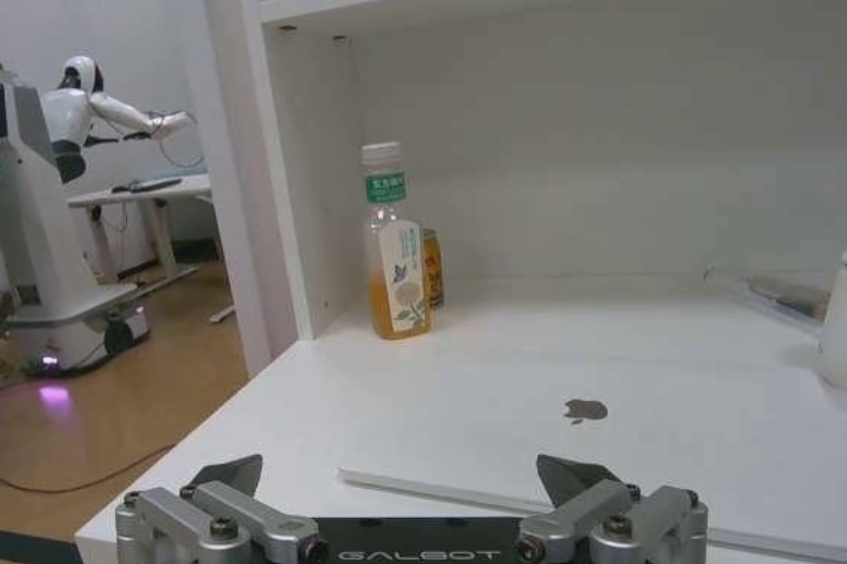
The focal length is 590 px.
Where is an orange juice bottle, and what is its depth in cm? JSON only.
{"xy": [392, 237], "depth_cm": 60.1}
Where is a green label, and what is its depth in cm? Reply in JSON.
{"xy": [383, 189], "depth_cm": 59.8}
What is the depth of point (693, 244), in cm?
72.4
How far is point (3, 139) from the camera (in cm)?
242.9
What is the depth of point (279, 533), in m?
0.134
